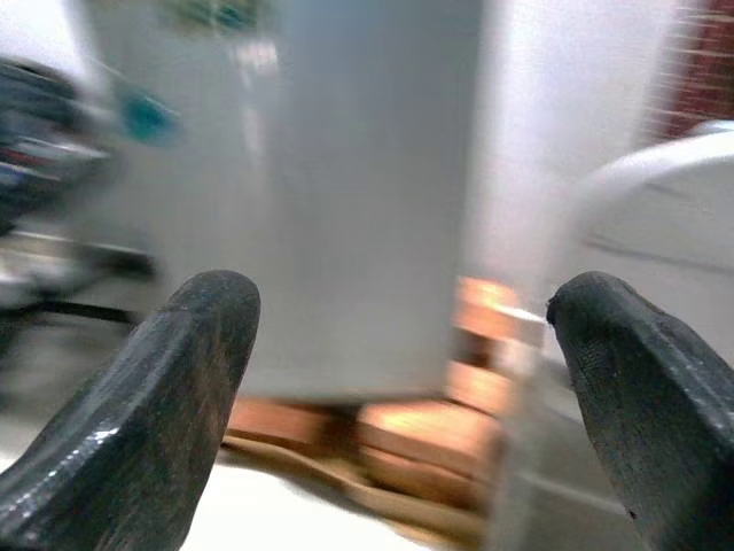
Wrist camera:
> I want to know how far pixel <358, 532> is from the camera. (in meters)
0.827
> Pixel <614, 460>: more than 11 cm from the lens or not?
No
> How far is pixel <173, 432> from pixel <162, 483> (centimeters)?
0.7
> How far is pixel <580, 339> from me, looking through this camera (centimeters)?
8.9
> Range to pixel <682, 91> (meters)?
0.828
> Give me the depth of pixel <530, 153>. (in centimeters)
95.8
